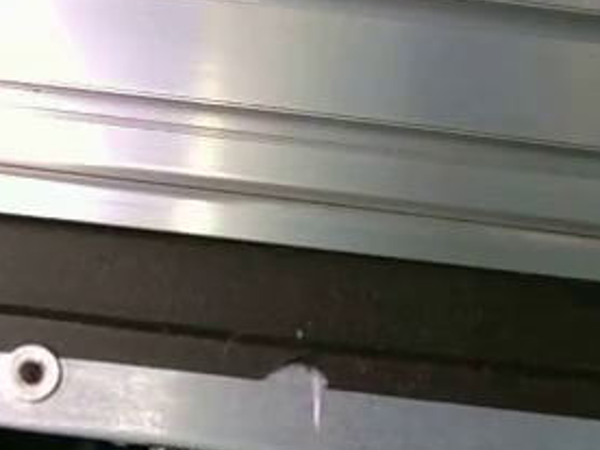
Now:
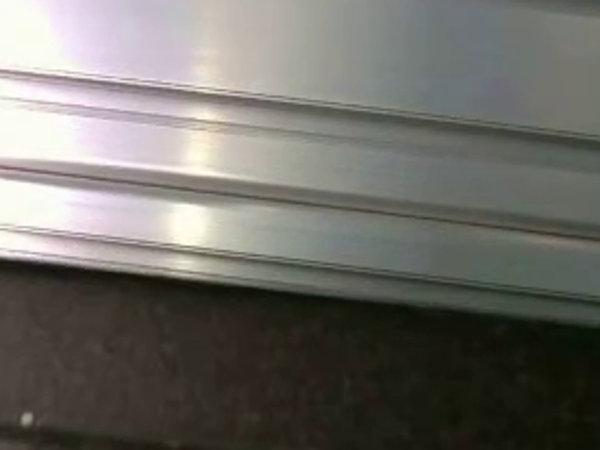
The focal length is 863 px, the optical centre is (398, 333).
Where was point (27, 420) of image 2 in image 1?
[300, 335]
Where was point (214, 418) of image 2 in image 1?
[402, 333]
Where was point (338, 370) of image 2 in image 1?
[471, 306]
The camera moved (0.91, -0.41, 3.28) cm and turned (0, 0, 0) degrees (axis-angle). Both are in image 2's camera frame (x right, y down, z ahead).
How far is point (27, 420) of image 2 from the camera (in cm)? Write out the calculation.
Same point in image 1: (300, 335)
Lens distortion: small
Corrected for the turn = (300, 335) rotated by (0, 0, 0) degrees = (300, 335)
Shift in x = 300 - 27 = 273 px
Pixels from centre = 300 - 398 = -98 px
Depth = (focal length * move right - pixels from centre * move ahead) / shift = (863 * 0.91 - (-98) * 3.28) / 273 = (785.33 - (-321.44)) / 273 = 1106.77 / 273 = 4.1 cm
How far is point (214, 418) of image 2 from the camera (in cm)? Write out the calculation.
Same point in image 1: (402, 333)
Lens distortion: small
Corrected for the turn = (402, 333) rotated by (0, 0, 0) degrees = (402, 333)
Shift in x = 402 - 214 = 188 px
Pixels from centre = 402 - 398 = 4 px
Depth = (focal length * move right - pixels from centre * move ahead) / shift = (863 * 0.91 - 4 * 3.28) / 188 = (785.33 - 13.12) / 188 = 772.21 / 188 = 4.1 cm
